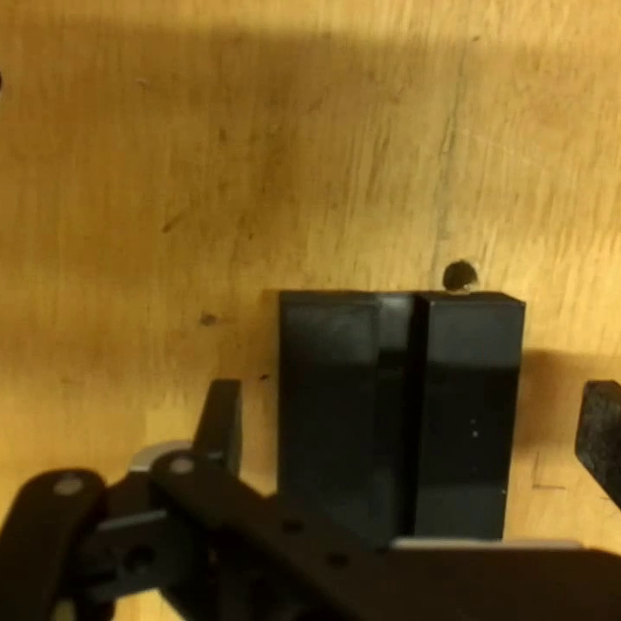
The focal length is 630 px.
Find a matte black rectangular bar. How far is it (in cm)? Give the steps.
Location: (476, 322)
Endpoints: (421, 413), (514, 416)
Size in the image = √((514 − 421)² + (416 − 413)²) = 93 px
Actual size ≈ 2.5 cm
Depth = focal length × actual size ÷ size in the image = 630 × 2.5 ÷ 93 = 16.9 cm
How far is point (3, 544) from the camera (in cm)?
9.2
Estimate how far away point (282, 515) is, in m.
0.09
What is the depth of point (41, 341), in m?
0.17
